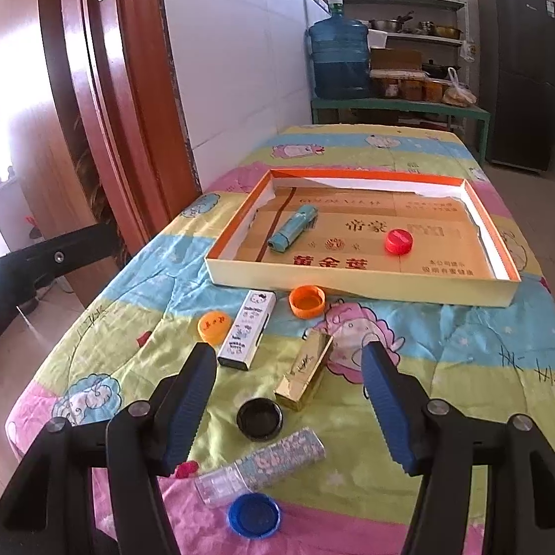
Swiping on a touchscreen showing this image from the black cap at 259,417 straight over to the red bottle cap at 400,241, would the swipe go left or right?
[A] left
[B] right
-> B
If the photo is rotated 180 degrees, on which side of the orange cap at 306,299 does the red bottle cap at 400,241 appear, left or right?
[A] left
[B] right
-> A
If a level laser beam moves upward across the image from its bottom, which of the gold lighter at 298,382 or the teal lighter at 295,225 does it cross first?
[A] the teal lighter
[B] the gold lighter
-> B
